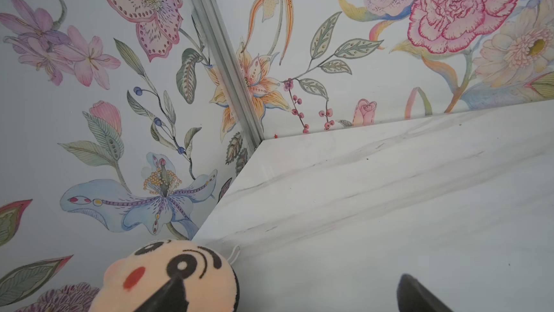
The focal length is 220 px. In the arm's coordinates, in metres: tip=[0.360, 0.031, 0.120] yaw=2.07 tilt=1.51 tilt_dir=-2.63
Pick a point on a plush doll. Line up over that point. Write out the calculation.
Plush doll: at (137, 274)
Where the gripper would land: below the picture
Gap right in the picture ≈ -0.129 m
Gap up in the picture ≈ 0.050 m
Picture right, in the arm's axes = (cos(yaw), sin(yaw)) = (cos(2.07), sin(2.07)) = (-0.479, 0.878)
Picture up, in the arm's axes = (-sin(yaw), cos(yaw)) = (-0.878, -0.479)
Move = gap right × picture right + gap up × picture up = -0.129 × (-0.479, 0.878) + 0.050 × (-0.878, -0.479) = (0.018, -0.137) m
New position = tip + move = (0.360, 0.031) + (0.018, -0.137) = (0.378, -0.106) m
Length of the move = √(0.018² + (-0.137)²) = 0.138 m
Lined up to begin with (within 0.02 m)? 0.138 ≥ 0.02, so no
